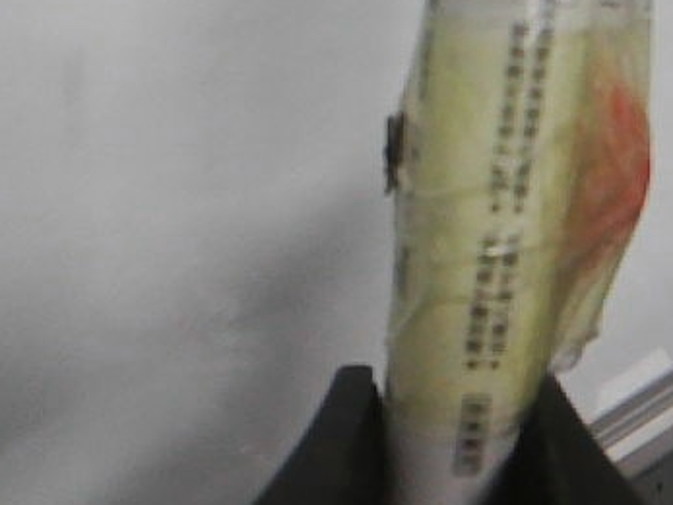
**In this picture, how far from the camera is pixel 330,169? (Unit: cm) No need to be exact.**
18 cm.

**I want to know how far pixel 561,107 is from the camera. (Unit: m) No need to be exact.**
Around 0.08 m.

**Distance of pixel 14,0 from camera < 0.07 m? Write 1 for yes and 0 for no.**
0

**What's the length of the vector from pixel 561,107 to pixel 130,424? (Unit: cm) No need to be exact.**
Just about 13 cm.

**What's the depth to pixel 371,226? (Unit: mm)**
Pixel 371,226 sits about 189 mm away.

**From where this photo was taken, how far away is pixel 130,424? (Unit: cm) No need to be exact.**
The depth is 19 cm.

